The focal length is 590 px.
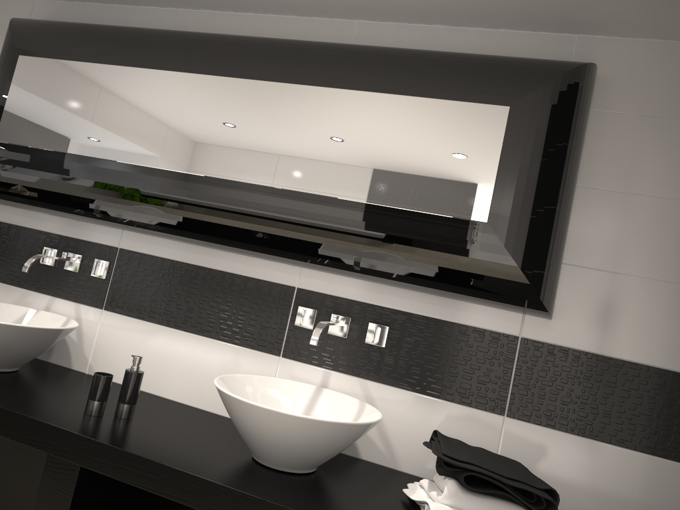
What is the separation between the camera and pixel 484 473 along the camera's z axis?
1.61 meters

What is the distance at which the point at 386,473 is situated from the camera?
2.04 m

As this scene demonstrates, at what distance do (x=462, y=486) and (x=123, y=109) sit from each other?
1864 mm

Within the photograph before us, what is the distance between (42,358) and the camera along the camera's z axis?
2612 mm

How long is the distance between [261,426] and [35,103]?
68.8 inches

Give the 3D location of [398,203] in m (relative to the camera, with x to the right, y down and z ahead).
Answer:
(0.20, -0.11, 1.98)

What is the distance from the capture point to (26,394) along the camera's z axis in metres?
2.03

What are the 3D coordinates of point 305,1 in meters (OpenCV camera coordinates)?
(-0.14, -0.94, 2.37)

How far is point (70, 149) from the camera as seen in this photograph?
242cm

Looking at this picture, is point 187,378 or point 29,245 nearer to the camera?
point 187,378

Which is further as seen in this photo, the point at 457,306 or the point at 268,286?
the point at 268,286

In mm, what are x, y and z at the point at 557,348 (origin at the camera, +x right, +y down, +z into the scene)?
(744, 386, 2015)

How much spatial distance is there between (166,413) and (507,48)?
1.87 m

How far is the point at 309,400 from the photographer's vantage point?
2.15 meters

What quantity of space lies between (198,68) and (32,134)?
805 mm

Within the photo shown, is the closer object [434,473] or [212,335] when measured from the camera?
[434,473]

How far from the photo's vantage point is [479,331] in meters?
2.09

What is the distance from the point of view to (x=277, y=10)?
98.6 inches

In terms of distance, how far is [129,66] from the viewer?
2.40 meters

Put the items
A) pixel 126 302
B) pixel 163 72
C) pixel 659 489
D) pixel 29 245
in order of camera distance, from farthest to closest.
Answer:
pixel 29 245 > pixel 126 302 > pixel 163 72 > pixel 659 489

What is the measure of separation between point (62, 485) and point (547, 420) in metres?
1.54

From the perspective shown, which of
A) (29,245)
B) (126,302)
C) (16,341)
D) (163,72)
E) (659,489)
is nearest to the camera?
(659,489)

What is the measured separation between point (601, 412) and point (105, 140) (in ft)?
6.89
